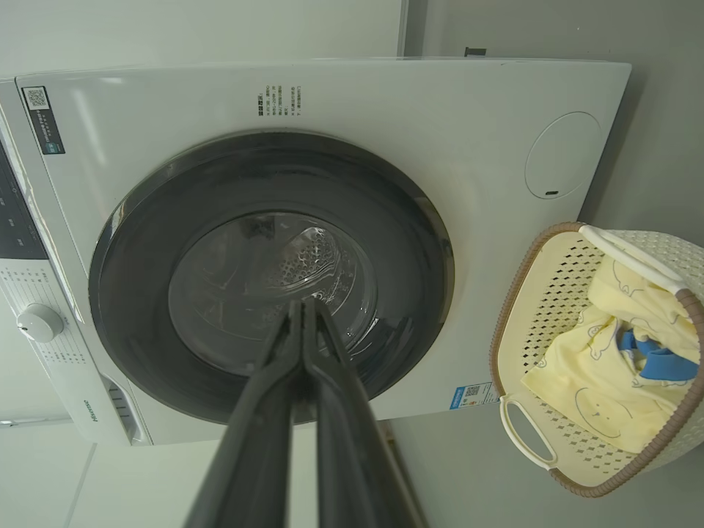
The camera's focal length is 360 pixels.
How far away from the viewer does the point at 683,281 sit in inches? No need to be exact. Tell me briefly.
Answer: About 14 inches from the camera.
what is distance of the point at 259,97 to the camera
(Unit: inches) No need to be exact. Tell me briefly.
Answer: Roughly 15 inches.
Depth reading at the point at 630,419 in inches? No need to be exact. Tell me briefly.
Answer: 20 inches, roughly.
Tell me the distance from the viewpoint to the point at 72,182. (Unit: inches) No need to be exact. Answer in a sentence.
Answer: I'd estimate 14 inches.
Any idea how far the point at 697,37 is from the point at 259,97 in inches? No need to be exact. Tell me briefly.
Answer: Somewhere around 19 inches.
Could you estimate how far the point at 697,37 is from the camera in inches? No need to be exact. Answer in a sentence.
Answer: The point at 697,37 sits about 17 inches away.
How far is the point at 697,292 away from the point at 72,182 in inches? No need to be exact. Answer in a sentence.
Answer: They're about 24 inches apart.
